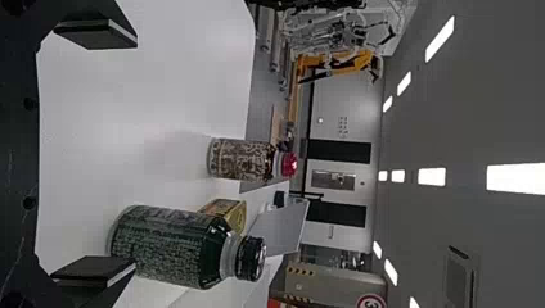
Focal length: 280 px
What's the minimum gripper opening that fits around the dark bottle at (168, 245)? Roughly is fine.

About 6 cm.

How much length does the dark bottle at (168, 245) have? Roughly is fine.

About 14 cm.

